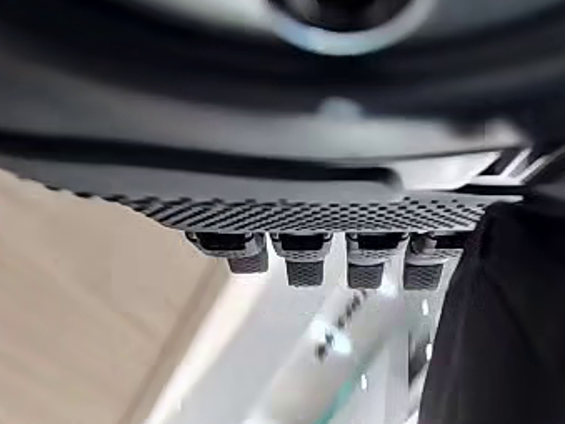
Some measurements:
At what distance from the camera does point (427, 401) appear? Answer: ~6.9 cm
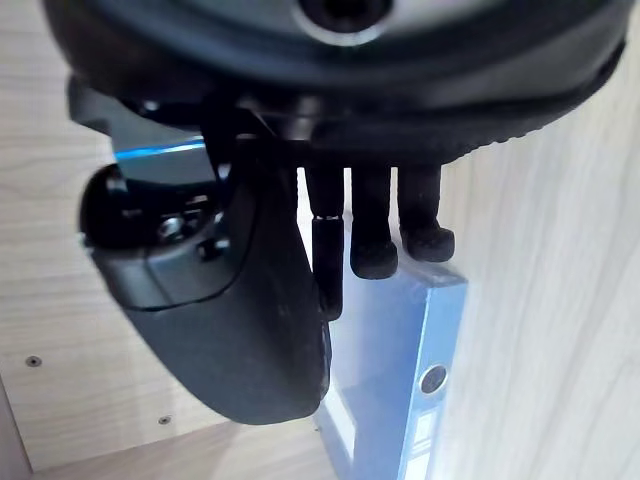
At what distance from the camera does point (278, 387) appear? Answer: ~7.5 cm
